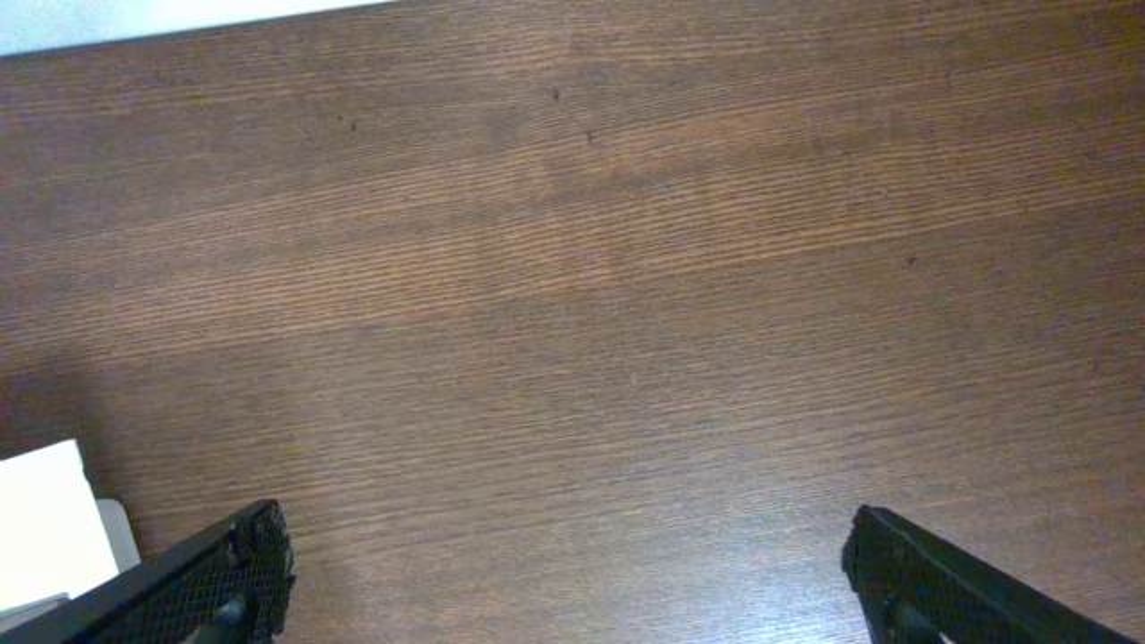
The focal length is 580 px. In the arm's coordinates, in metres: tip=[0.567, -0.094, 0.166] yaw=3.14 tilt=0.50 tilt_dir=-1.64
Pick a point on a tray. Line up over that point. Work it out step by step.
Tray: pixel (43, 510)
Spot straight below the gripper: (554, 424)
Error right in the image: about -0.199 m
Error up in the image: about -0.030 m
Image right, in the arm's axes = (cos(yaw), sin(yaw)) = (cos(3.14), sin(3.14)) = (-1.000, 0.002)
Image up, in the arm's axes = (-sin(yaw), cos(yaw)) = (-0.002, -1.000)
Move = error right * image right + error up * image up = -0.199 * (-1.000, 0.002) + (-0.030) * (-0.002, -1.000) = (0.199, 0.030) m
Target = tip + move = (0.567, -0.094) + (0.199, 0.030) = (0.766, -0.064) m
Length of the move = sqrt(0.199^2 + 0.030^2) = 0.201 m
Lined up to begin with (within 0.02 m)? 0.201 >= 0.02, so no
